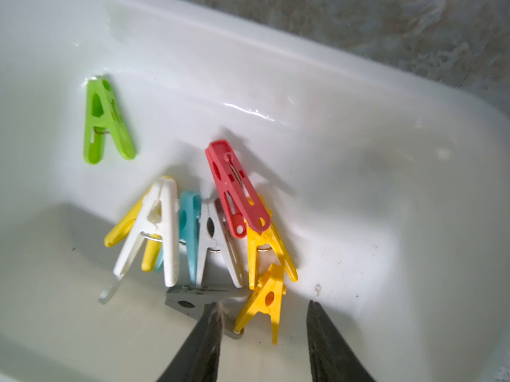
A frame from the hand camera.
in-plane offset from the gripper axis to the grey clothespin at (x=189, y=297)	0.047 meters to the left, then 0.034 meters down
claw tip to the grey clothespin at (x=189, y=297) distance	0.069 meters
